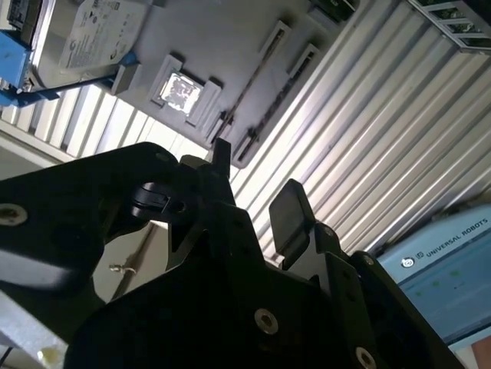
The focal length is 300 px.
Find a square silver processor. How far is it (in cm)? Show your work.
Location: (181, 92)
Opposite edges: (166, 84), (195, 101)
Apparent size = √((195 − 166)² + (101 − 84)²) = 34 px
Real size ≈ 3.5 cm
Distance = focal length × real size / apparent size = 300 × 3.5 / 34 = 30.9 cm
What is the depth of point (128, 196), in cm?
9.2
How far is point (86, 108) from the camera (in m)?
0.35
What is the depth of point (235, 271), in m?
0.07
